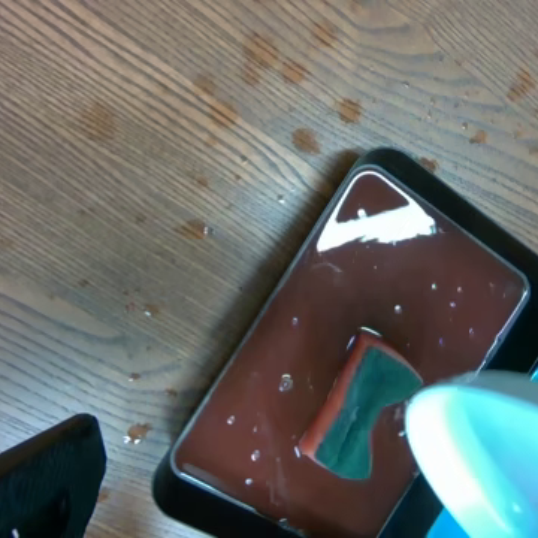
<question>Left/right offset of the black tray at (196, 450) with respect to the end effector? A rough figure will do.</question>
<answer>Close to 10 centimeters to the left.</answer>
<question>What's the approach distance from the fingertips to the black tray at (196, 450)? A rough figure will do.</question>
<answer>That'd be 17 centimeters.</answer>
